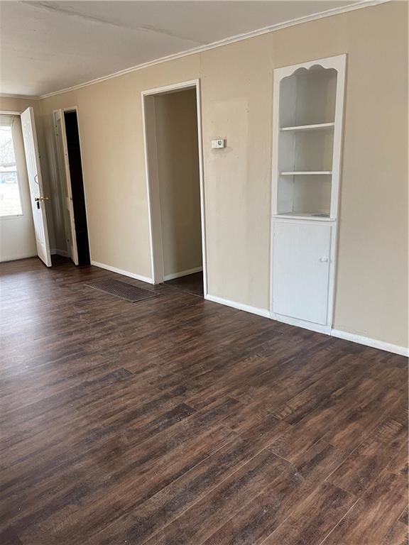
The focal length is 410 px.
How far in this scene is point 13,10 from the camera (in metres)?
2.75

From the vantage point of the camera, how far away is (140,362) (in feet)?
10.3

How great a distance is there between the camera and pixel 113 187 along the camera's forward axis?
543cm

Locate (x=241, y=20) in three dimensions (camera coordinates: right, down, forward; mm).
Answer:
(278, -1882, 3082)

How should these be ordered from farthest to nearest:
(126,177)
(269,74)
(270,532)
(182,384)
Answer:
(126,177)
(269,74)
(182,384)
(270,532)

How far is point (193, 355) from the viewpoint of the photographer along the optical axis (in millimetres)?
3230

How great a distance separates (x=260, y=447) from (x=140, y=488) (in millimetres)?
649

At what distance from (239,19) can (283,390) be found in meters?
2.68

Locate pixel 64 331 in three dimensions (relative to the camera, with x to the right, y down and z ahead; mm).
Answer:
(-1268, 539, 3756)

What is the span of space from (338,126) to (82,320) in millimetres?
2845

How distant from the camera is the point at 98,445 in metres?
2.22

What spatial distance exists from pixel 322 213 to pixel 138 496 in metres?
2.63

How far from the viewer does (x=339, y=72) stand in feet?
9.84

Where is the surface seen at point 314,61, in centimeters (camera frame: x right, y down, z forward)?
(83, -159, 312)

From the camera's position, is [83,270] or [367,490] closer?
[367,490]

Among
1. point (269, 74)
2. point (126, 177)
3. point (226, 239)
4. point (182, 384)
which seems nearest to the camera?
point (182, 384)

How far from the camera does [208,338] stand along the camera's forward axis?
11.6 ft

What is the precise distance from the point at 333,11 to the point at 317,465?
2.95 m

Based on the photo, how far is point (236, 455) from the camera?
2.12 m

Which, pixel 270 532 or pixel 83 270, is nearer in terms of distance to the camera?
pixel 270 532

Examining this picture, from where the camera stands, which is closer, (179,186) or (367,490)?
(367,490)

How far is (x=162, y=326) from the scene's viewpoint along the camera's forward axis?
382cm

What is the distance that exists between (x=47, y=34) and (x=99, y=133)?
2107 mm
